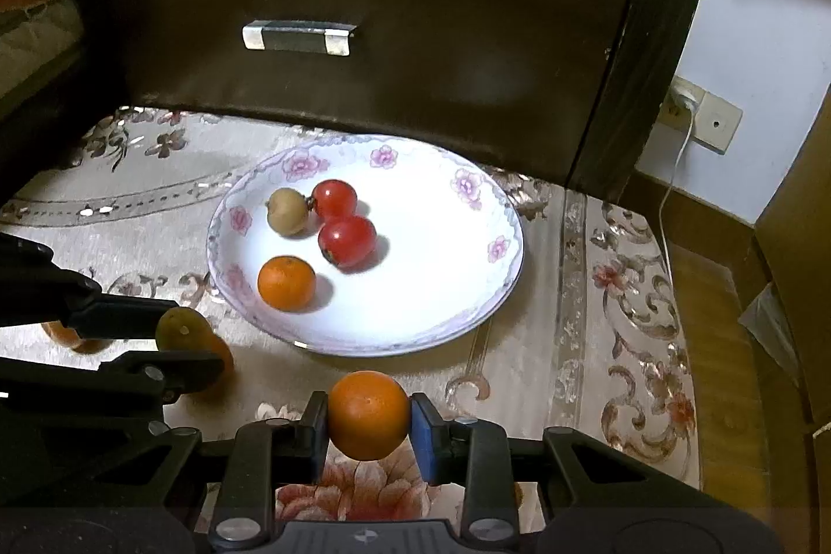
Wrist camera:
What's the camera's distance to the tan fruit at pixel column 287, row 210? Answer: roughly 25.4 cm
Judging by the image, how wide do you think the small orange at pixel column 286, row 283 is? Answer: roughly 3.1 cm
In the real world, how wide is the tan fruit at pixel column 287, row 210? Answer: roughly 2.6 cm
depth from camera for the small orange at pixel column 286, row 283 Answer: roughly 21.7 cm
